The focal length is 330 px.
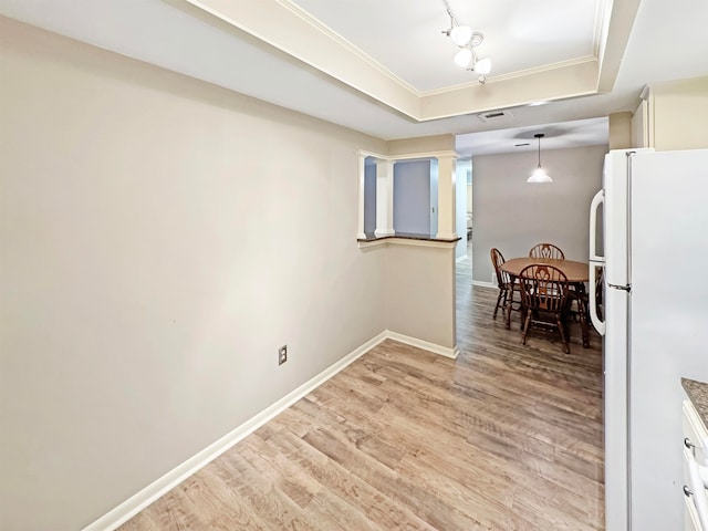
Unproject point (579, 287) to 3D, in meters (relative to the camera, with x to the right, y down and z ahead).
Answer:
(2.70, 0.26, 3.91)

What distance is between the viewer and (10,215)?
127 cm

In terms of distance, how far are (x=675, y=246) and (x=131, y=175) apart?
7.99 ft

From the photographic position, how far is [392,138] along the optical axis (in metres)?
3.51

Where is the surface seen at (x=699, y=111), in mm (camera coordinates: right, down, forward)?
(1902, -849, 1796)

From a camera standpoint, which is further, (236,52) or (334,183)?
(334,183)

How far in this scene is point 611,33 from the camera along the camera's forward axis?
1314mm

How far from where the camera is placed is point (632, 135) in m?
2.50

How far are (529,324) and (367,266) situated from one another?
1995 millimetres

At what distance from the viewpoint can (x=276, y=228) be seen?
7.88ft

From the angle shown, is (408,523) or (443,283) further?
(443,283)

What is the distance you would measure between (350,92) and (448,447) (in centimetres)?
234

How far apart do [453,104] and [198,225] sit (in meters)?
2.05

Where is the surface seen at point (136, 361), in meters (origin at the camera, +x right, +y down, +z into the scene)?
(-1.12, 0.49, 1.68)

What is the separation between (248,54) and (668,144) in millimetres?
2328

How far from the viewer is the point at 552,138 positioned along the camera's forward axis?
4402mm

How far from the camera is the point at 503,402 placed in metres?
2.60

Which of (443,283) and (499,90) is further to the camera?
(443,283)

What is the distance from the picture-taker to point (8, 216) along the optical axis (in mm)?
1263

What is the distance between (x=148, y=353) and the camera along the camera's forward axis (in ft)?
5.66

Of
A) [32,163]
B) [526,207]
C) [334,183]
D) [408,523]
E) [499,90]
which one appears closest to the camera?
[32,163]

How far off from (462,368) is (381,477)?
1568 mm

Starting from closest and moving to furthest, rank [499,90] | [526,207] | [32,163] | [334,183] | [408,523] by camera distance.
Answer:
[32,163] → [408,523] → [499,90] → [334,183] → [526,207]
